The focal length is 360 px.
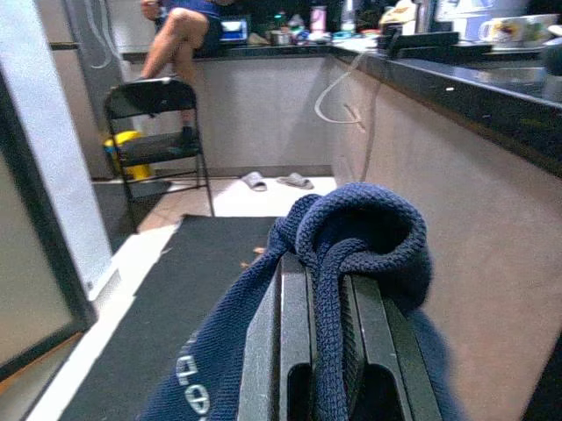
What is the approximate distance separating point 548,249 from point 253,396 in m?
0.393

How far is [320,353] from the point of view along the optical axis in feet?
0.238

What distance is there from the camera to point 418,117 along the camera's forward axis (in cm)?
70.8

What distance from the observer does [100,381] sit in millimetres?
976

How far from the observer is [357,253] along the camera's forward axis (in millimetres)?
85

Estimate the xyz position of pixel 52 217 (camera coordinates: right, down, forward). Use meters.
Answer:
(-0.637, 0.030, 0.988)

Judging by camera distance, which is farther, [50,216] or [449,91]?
[50,216]

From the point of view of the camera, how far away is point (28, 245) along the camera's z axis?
3.167 feet

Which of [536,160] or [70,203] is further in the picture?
[70,203]

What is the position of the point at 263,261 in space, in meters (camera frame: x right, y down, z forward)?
(-0.005, 0.016, 0.105)

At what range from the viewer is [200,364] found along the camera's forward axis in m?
0.109

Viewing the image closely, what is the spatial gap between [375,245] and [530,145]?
37.0cm

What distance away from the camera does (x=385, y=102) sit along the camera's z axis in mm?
931

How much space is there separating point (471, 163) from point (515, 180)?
0.105 meters

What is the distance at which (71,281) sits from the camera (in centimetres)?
107.1

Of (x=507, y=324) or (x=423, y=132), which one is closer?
(x=507, y=324)

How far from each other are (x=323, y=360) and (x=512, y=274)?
0.428 meters

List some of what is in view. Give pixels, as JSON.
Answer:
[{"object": "folding chair", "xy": [158, 122]}]
